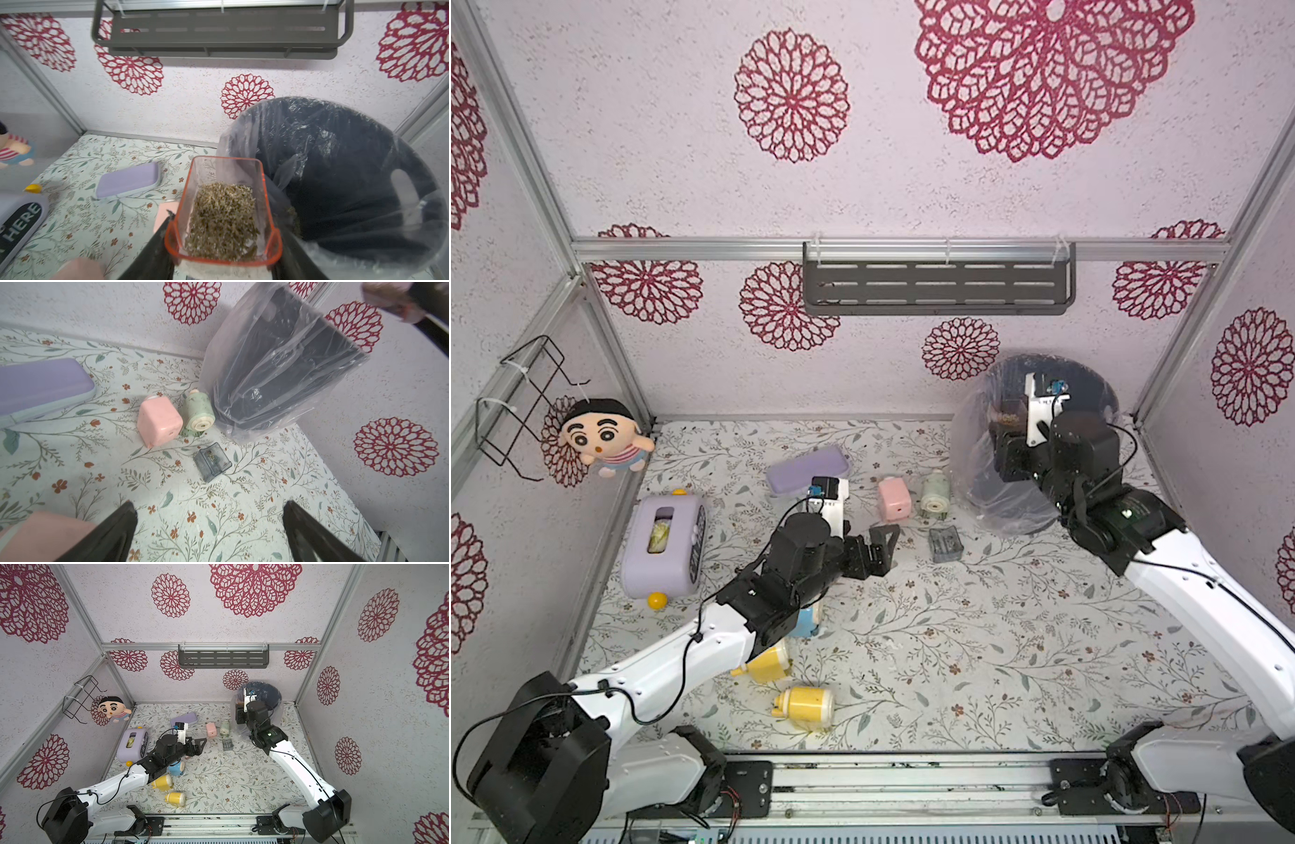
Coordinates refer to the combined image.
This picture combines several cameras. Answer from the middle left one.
Hey, is the hand aimed at the green sharpener at (x=198, y=411) to within about 30 mm?
=> no
Hey, is the hand aimed at the pink sharpener at (x=159, y=422) to within about 45 mm?
=> no
How far do the arm's fingertips sit from the small grey tray at (x=212, y=461), in mm? Digits only.
=> 238
Suppose you drive the end effector forward by 300 mm. Would you still come up short of the pink sharpener at (x=159, y=422)?
=> no
Estimate the camera's range to the green sharpener at (x=198, y=411). (Unit: mm) Digits only.
=> 296
